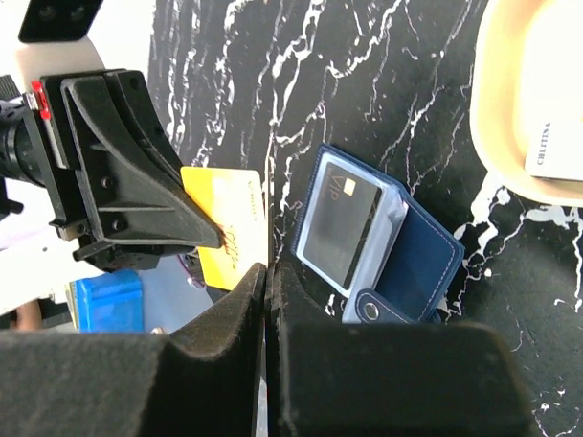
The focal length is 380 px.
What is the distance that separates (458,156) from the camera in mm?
216

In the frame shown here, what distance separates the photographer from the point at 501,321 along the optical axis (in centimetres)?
20.6

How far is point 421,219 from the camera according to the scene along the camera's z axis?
21.6 centimetres

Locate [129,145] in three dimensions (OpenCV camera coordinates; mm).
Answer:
(-94, -43, 219)

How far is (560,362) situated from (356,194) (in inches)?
5.87

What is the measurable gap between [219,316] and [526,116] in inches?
6.59

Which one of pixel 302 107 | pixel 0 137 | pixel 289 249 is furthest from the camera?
pixel 289 249

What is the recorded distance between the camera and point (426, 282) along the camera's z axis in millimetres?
217

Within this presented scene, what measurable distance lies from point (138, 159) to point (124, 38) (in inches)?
18.92

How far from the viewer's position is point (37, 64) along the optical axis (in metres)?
0.20

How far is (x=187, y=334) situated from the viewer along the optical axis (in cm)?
7.3

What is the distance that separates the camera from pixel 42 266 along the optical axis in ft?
1.31

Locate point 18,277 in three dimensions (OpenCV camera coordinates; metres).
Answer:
(-0.290, 0.063, 0.393)

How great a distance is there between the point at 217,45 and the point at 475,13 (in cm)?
30.0

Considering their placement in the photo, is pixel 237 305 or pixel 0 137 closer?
pixel 237 305

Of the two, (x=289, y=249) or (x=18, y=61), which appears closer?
(x=18, y=61)

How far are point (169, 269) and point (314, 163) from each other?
1.414ft

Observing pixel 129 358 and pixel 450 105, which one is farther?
pixel 450 105

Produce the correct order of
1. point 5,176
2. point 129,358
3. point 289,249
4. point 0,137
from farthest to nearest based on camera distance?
point 289,249 → point 5,176 → point 0,137 → point 129,358

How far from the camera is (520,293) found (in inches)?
7.76

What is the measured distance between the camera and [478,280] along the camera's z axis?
0.21 m

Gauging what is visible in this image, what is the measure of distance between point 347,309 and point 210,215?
0.11 meters

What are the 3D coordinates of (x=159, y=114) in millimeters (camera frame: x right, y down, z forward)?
(-211, -166, 601)
